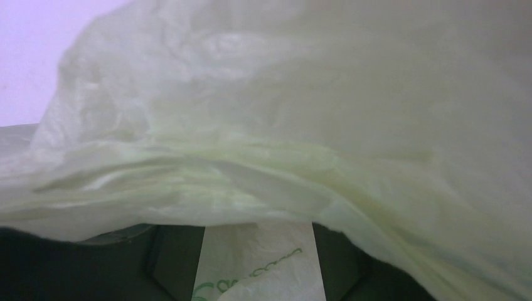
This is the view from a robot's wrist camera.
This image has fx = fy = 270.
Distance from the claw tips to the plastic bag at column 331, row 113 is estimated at 10.6 centimeters.
